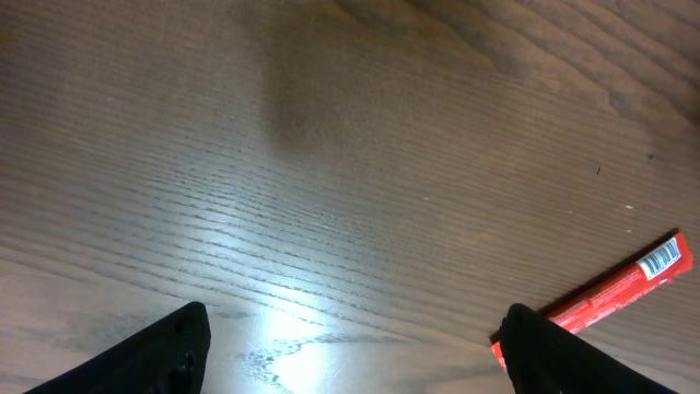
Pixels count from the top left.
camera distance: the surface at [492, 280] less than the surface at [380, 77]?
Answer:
No.
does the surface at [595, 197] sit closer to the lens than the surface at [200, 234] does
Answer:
No.
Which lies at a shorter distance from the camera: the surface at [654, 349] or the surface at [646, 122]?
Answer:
The surface at [646, 122].
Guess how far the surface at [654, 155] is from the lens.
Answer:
23.3 centimeters.
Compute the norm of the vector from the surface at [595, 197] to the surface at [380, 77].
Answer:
16.5 centimeters.
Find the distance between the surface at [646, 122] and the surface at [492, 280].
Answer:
14.2 centimeters.
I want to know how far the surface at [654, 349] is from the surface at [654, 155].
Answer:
15.7 centimeters.
